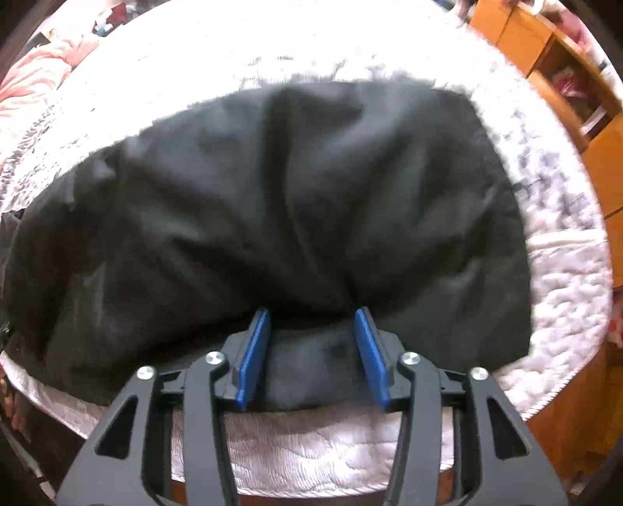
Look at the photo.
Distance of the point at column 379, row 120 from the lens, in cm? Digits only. 10.9
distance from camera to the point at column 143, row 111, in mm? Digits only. 168
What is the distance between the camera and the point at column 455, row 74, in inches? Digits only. 6.8
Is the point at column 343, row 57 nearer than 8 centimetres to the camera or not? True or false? False.
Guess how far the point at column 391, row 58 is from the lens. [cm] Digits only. 17.4
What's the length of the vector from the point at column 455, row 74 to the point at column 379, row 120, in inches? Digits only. 7.5
